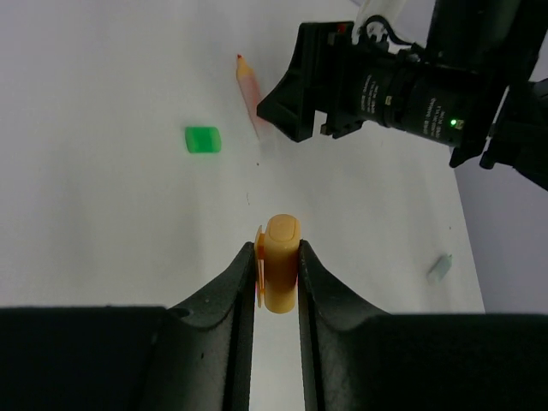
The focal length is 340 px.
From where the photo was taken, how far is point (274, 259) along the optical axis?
13.1 cm

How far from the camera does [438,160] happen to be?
717 millimetres

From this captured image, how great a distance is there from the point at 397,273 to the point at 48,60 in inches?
19.52

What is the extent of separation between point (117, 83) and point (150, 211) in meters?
0.118

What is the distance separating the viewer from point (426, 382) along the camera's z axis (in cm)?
3.0

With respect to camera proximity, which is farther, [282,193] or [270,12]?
[270,12]

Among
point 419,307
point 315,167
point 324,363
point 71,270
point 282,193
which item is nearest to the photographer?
point 324,363

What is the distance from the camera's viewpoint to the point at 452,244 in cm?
66.7

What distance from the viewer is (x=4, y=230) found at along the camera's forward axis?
222 millimetres

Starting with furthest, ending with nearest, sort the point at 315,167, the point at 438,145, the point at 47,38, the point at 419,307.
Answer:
the point at 438,145 > the point at 419,307 > the point at 315,167 > the point at 47,38

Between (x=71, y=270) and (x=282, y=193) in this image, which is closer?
(x=71, y=270)

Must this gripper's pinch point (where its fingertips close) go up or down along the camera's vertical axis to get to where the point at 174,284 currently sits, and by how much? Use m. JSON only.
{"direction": "down", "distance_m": 0.048}

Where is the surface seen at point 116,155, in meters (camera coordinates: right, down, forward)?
(-0.137, -0.043, 0.281)

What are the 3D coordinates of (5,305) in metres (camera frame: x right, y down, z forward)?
(-0.176, 0.063, 0.214)

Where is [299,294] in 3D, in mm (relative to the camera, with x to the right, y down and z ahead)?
(8, 36, 137)

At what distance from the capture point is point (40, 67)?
258mm

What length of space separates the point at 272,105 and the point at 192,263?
0.579 ft

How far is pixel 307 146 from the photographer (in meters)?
0.444

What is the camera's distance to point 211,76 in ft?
1.203

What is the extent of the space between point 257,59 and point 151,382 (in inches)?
17.03

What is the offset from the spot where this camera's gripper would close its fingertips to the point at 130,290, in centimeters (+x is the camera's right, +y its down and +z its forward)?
(-11.6, 4.8, 11.5)

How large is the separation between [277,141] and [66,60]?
225 mm

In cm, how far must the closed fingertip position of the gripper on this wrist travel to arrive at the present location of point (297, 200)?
26.3

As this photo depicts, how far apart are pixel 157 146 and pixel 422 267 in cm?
47.0

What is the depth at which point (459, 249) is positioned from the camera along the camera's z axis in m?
0.683

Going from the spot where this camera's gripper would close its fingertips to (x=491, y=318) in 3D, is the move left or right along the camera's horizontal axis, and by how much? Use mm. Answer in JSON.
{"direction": "right", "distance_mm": 23}

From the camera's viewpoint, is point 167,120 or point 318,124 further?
point 318,124
